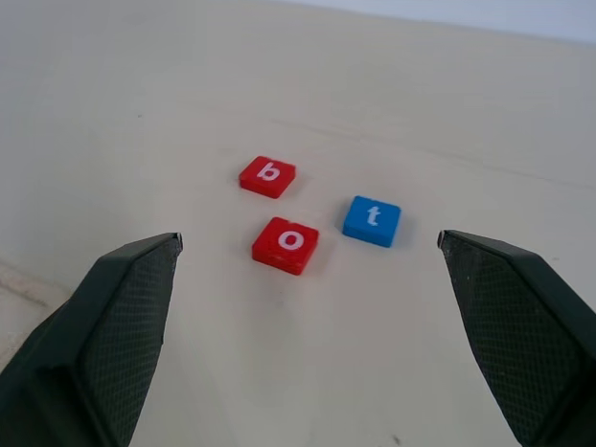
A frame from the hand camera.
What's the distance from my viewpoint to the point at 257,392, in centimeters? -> The camera is 16.7 centimeters from the point at 257,392.
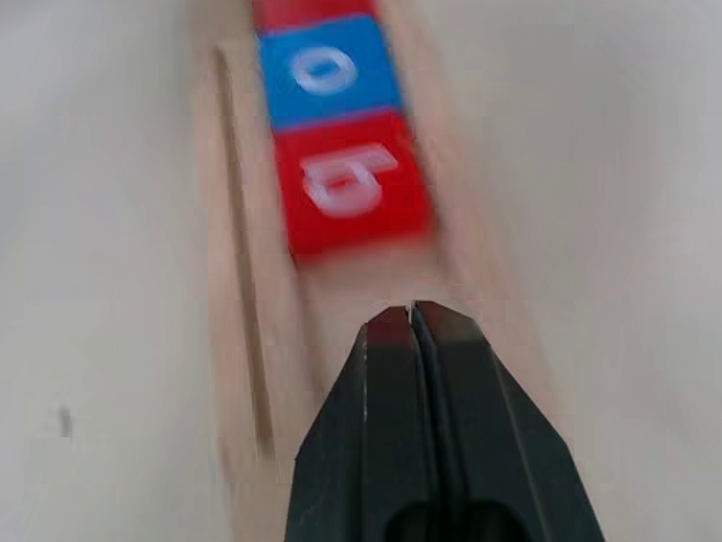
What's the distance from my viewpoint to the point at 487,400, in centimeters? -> The camera is 6.4 centimeters from the point at 487,400.
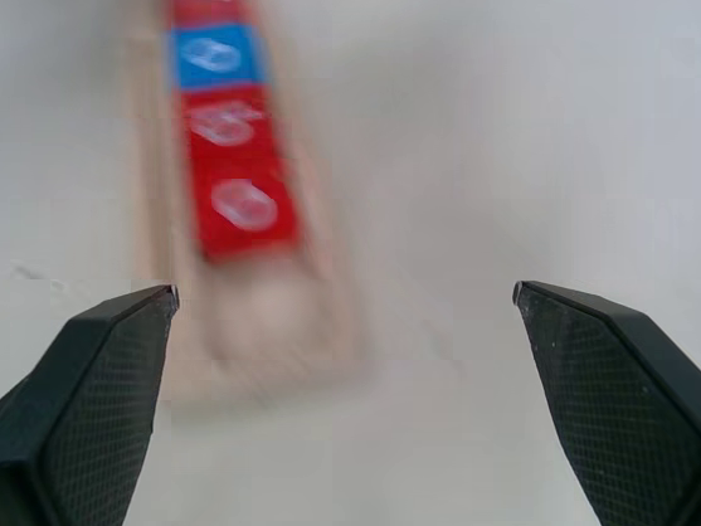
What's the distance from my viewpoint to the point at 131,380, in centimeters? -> The camera is 7.9 centimeters from the point at 131,380.
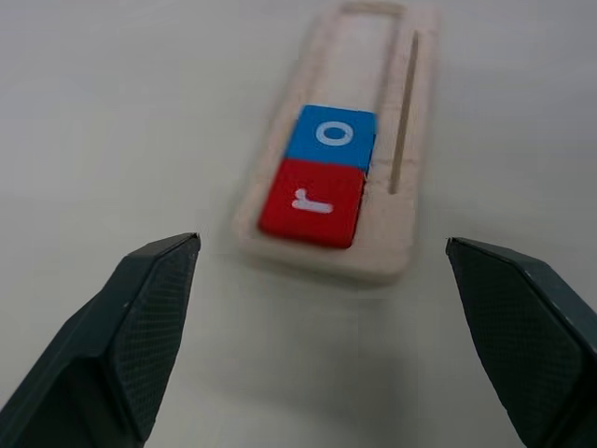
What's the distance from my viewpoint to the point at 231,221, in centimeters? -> The camera is 13.3 centimeters from the point at 231,221.
